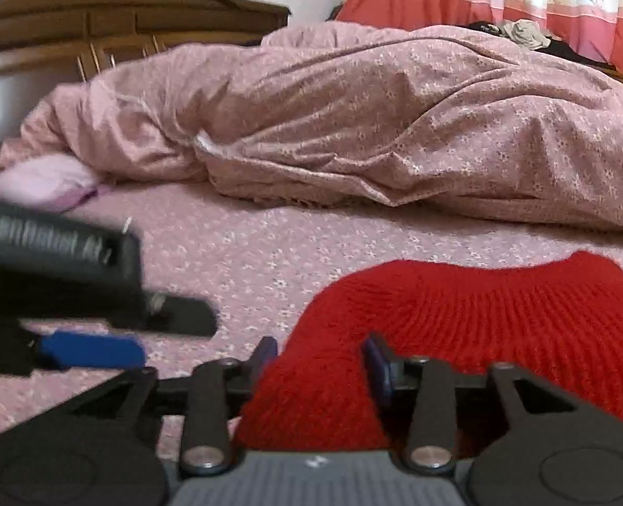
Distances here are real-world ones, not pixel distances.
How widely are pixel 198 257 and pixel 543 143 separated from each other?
1.367 ft

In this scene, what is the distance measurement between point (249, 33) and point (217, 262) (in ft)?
5.382

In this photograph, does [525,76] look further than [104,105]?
No

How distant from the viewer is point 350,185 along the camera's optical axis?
0.481m

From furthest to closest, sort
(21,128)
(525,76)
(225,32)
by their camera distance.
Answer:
(225,32) > (21,128) > (525,76)

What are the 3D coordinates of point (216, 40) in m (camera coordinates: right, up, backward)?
(-0.402, 0.886, -1.411)

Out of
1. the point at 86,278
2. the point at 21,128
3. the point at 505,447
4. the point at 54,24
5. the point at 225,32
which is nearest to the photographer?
the point at 505,447

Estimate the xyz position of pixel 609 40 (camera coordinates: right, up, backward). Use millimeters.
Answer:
(1801, 1289, -1539)

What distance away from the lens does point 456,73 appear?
45.1cm

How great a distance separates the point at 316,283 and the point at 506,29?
2.386m

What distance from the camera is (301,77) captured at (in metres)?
0.482

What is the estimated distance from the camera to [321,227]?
1.513 feet

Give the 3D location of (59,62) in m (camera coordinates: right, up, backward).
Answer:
(-0.759, 0.567, -0.871)

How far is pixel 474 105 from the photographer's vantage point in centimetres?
43.6

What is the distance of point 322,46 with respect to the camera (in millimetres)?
940

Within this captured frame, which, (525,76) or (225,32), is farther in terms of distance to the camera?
(225,32)

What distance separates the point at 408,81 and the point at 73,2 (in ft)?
3.771

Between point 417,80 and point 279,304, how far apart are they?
33.8cm

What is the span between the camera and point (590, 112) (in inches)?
14.87

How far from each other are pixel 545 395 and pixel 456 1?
2666mm

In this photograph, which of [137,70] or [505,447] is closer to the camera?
[505,447]

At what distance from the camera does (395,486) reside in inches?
1.93

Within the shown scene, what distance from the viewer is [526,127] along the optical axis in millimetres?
384
